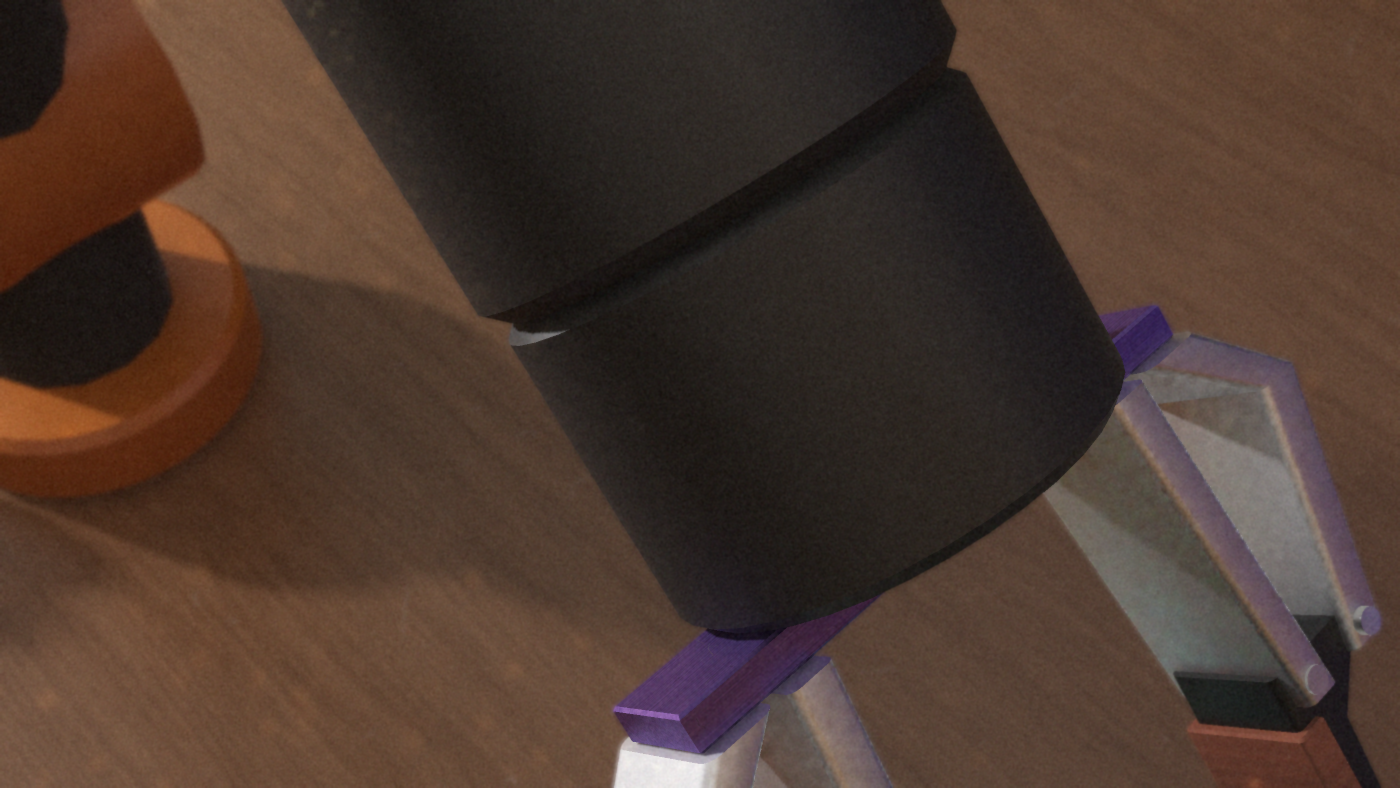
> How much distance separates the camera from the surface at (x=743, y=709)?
21.9 centimeters
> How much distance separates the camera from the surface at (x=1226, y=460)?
27.6 centimeters
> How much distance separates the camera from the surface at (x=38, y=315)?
60.6 centimeters
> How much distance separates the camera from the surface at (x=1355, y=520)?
63.3 centimeters
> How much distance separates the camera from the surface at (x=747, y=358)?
20.5 centimeters
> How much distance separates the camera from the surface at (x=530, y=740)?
58.8 centimeters
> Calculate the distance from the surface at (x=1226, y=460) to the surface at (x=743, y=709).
10.1 centimeters
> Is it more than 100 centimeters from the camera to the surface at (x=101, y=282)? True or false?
false
